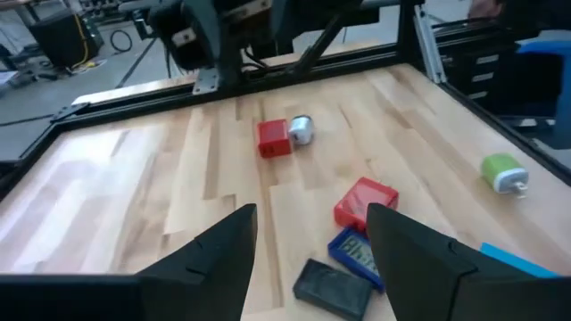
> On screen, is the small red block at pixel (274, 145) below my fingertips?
no
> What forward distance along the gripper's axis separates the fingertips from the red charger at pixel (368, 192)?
~7.1 inches
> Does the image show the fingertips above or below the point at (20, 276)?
above
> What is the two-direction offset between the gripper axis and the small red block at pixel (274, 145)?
left: 1.2 inches, down: 2.4 inches
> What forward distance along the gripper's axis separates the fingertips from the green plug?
~7.1 inches
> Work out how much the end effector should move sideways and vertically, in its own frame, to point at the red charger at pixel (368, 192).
right: 2.9 inches, down: 3.1 inches
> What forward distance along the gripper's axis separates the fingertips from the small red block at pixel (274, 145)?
~11.7 inches
